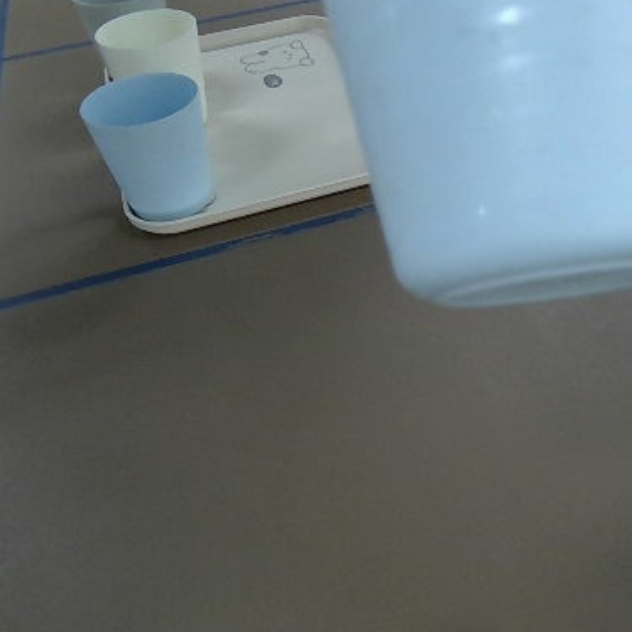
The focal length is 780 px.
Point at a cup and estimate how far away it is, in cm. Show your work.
Location: (152, 174)
Edge pixels: (135, 77), (160, 220)
Size in the image = sqrt((160 - 135)^2 + (220 - 77)^2) = 145 px
Actual size: about 10.0 cm
Depth = focal length * actual size / size in the image = 780 * 10.0 / 145 = 53.8 cm
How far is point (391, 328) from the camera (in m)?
0.462
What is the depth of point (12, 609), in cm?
34.3
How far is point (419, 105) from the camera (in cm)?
14.7
